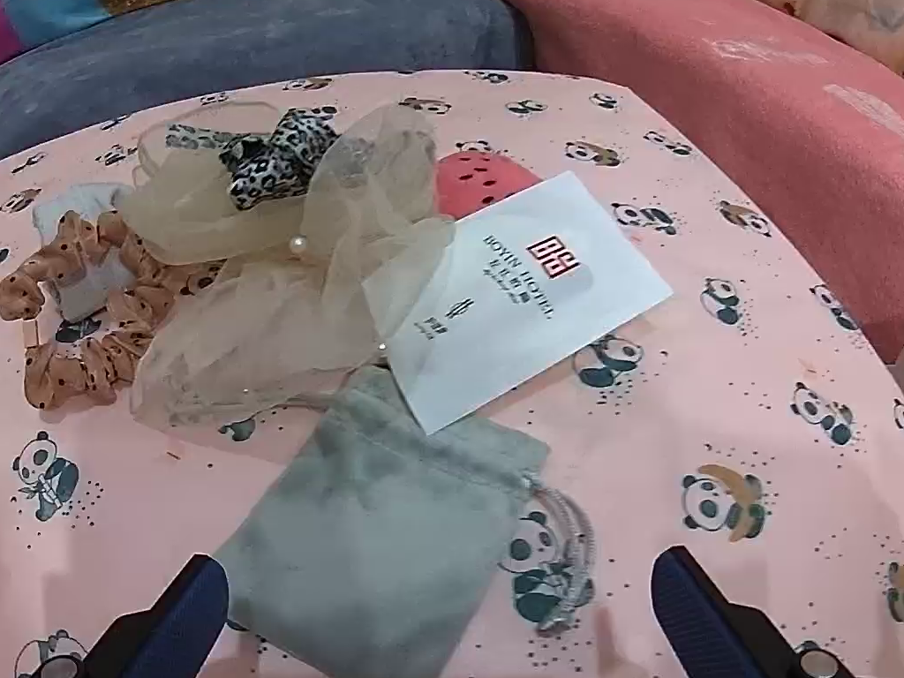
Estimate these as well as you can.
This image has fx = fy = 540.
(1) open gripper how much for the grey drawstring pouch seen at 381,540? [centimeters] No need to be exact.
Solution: 7 centimeters
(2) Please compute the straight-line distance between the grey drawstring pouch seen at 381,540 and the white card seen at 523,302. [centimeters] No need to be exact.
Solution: 9 centimeters
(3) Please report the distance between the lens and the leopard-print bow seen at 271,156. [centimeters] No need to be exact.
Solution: 15 centimeters
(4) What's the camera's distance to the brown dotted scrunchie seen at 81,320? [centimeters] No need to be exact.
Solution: 21 centimeters
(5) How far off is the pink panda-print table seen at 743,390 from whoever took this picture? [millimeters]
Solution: 200 millimeters
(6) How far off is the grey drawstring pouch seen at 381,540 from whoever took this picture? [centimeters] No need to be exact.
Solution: 16 centimeters
